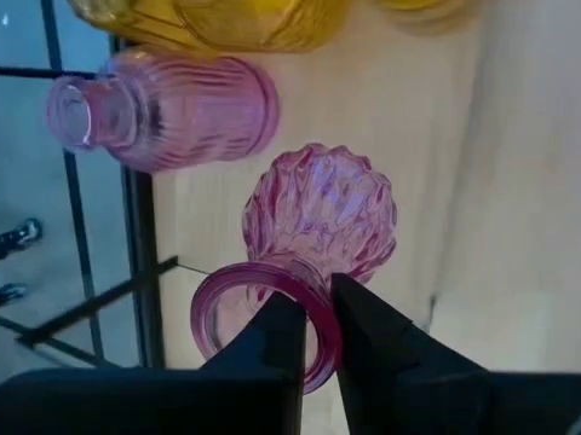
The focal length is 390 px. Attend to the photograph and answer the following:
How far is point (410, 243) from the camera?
24.0cm

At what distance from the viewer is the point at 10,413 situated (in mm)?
35

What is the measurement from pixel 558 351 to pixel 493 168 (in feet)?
0.432

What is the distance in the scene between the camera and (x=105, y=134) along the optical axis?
16.3 cm

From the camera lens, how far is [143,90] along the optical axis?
0.567 ft

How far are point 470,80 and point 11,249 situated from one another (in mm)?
2478

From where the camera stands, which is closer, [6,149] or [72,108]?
[72,108]

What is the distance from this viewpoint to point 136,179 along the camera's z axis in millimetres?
352

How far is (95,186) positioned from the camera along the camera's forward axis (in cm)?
167.3

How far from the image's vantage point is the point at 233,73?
0.224 m

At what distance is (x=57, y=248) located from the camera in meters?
1.902

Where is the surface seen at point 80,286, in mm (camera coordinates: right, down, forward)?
(-1048, 347, 1908)

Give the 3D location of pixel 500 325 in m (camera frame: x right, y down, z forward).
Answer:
(0.147, 0.076, 0.276)

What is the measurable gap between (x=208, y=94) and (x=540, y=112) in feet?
0.633

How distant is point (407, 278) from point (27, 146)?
205.7 cm

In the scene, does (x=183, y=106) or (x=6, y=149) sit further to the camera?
(x=6, y=149)

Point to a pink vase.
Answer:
[318,218]

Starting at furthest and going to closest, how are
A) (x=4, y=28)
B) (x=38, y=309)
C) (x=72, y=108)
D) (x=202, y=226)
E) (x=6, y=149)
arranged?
(x=38, y=309)
(x=6, y=149)
(x=4, y=28)
(x=202, y=226)
(x=72, y=108)
